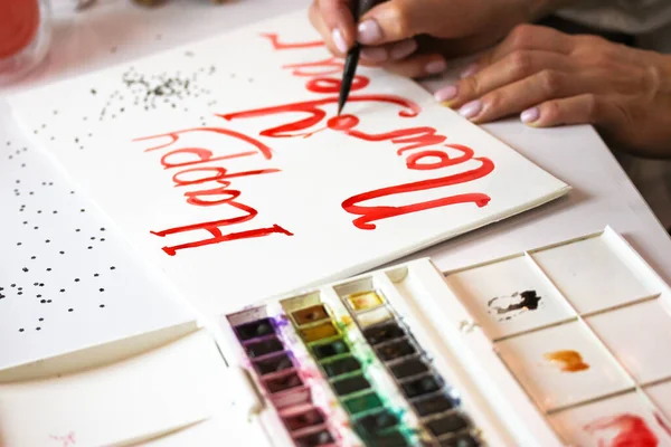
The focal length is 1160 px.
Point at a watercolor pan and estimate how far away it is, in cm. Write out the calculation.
Position in the image: (304, 419)
Edge pixels: (284, 424), (323, 416)
Span in the image = sqrt((323 - 284)**2 + (424 - 416)**2) = 40 px
True span ~ 1.8 cm
Depth = focal length * true span / span in the image = 1160 * 1.8 / 40 = 52.2 cm
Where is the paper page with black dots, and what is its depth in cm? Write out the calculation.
Position in the image: (275, 163)
Edge pixels: (25, 127), (561, 195)
Span in the image = sqrt((561 - 25)**2 + (195 - 127)**2) = 540 px
True span ~ 32.4 cm
Depth = focal length * true span / span in the image = 1160 * 32.4 / 540 = 69.6 cm
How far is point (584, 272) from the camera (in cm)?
60.3
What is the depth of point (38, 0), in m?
0.803
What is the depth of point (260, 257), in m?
0.617
